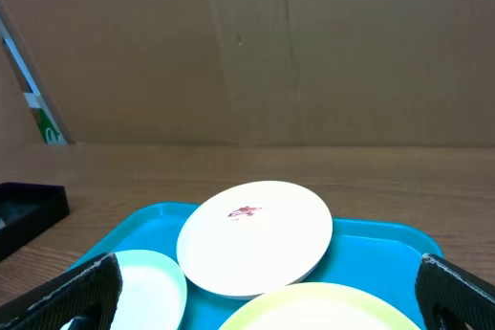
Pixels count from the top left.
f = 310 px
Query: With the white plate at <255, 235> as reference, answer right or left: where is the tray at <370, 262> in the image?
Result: Right.
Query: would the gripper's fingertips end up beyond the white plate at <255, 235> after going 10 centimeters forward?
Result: No.
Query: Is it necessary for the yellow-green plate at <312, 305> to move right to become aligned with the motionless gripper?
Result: No.
